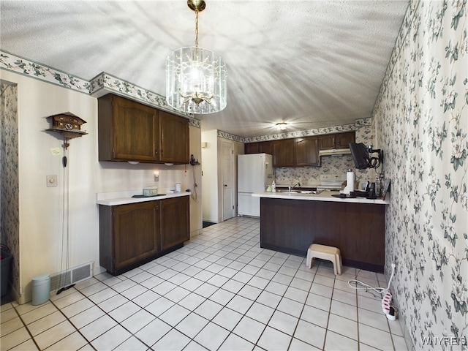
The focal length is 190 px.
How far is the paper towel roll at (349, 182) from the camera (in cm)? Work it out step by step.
Edges: (351, 171), (347, 194)
Real size ≈ 34.0 cm
Apparent size = √((351 − 347)² + (194 − 171)²) = 23 px
Distance = focal length × real size ÷ apparent size = 190 × 34.0 ÷ 23 = 280.9 cm
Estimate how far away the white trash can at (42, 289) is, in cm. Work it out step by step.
Edges: (40, 275), (40, 304)
Real size ≈ 28.5 cm
Apparent size = 304 − 275 = 29 px
Distance = focal length × real size ÷ apparent size = 190 × 28.5 ÷ 29 = 186.7 cm
